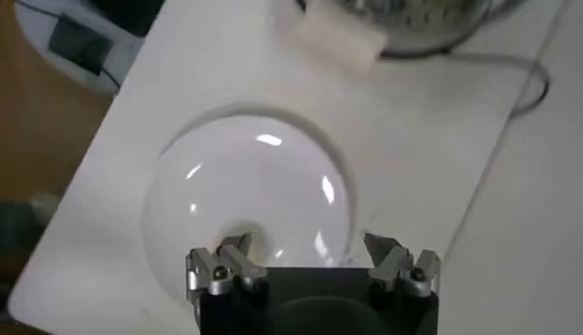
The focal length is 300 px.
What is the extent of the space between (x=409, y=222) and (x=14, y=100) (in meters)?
1.348

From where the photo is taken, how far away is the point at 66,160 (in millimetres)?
1099

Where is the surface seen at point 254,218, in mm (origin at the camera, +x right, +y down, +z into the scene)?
(-62, 76, 459)

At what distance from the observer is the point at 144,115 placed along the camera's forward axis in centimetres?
44.2

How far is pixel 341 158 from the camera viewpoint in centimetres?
47.8

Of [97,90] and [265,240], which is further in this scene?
[97,90]

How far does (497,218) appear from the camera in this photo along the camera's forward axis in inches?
19.63

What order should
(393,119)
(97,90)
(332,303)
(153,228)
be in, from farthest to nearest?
(97,90), (393,119), (153,228), (332,303)

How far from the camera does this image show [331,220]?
467 mm

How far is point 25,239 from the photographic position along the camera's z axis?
1.005 metres

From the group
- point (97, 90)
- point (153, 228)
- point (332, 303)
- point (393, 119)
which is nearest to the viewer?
point (332, 303)

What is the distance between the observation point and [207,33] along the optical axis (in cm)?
45.1

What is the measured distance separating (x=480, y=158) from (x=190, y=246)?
496 mm

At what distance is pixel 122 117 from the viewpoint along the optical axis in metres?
0.439

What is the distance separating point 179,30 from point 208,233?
1.014 feet

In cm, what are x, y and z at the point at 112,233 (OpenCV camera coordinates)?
(-27.1, 9.6, 44.0)

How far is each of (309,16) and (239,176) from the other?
0.788 feet

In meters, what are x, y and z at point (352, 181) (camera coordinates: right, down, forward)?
(0.092, 0.021, 0.481)

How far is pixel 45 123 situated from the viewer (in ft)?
3.535

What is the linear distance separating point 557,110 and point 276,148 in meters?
0.494

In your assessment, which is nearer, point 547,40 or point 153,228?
point 153,228

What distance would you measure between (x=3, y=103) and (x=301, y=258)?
124.0 centimetres

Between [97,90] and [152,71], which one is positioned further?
[97,90]
